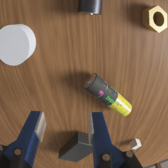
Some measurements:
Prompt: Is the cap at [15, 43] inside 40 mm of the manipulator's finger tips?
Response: No.

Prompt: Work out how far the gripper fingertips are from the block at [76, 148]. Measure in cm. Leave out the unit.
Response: 11.0

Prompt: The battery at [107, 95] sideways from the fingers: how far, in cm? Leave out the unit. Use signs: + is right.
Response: 4.2

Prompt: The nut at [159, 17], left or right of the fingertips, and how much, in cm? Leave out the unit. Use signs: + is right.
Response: 9.9

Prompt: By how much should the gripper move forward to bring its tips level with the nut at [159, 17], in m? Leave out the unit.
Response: 0.040

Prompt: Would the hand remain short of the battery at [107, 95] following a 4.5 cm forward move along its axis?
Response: No.

